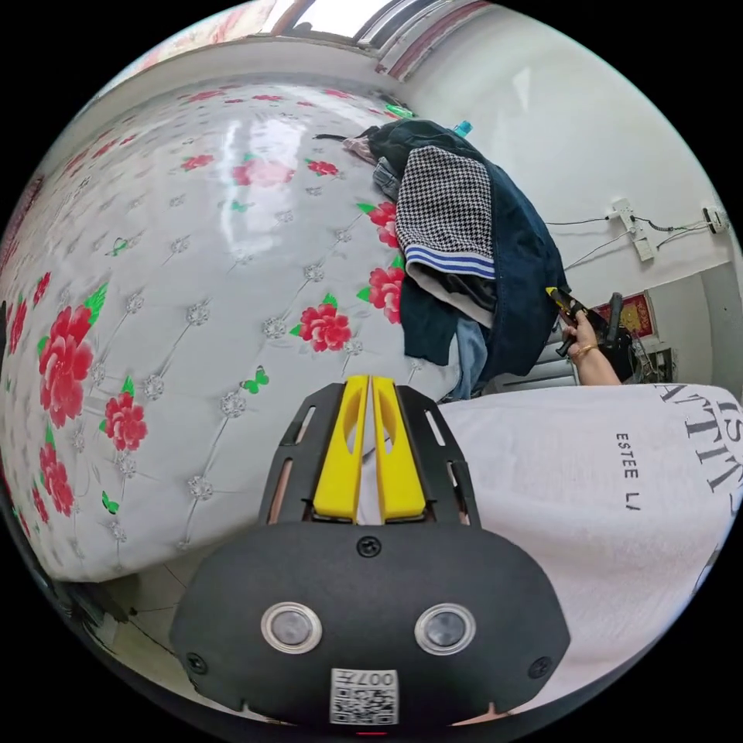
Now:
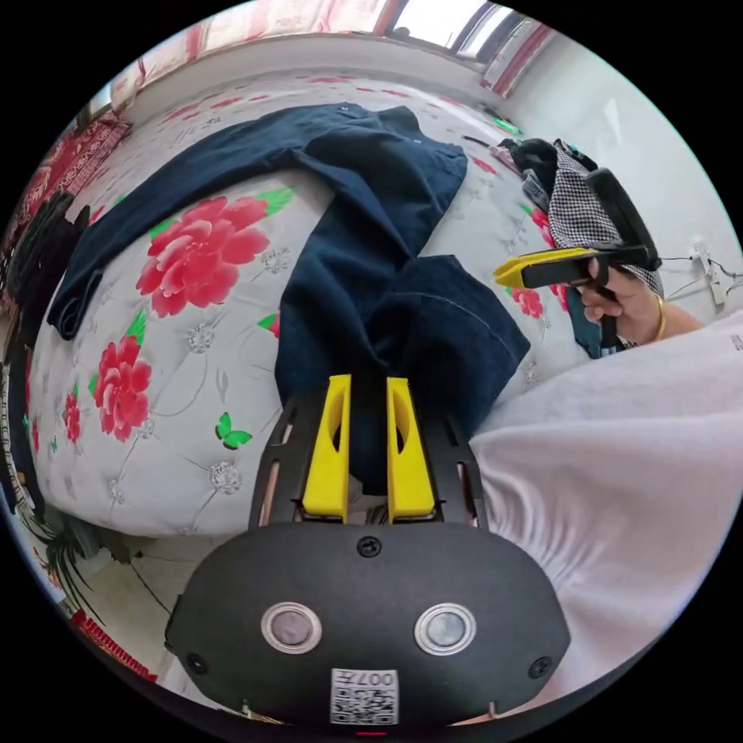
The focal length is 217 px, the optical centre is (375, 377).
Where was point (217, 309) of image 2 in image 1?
[78, 422]
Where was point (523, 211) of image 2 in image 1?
[359, 212]
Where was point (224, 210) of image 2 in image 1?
[69, 324]
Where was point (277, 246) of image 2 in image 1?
[96, 360]
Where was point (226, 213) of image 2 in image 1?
[70, 328]
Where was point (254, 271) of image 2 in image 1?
[88, 387]
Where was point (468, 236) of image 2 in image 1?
[252, 281]
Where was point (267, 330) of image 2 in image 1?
[103, 435]
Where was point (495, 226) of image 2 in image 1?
[299, 250]
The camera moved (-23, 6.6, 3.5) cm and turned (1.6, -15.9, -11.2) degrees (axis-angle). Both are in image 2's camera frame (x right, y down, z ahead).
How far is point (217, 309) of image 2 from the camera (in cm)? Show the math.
Match in image 1: (78, 422)
Lens distortion: too large to triangulate
Depth: about 20.0 cm
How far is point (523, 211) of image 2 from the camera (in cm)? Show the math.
Match in image 1: (359, 212)
Lens distortion: too large to triangulate
Depth: about 37.9 cm
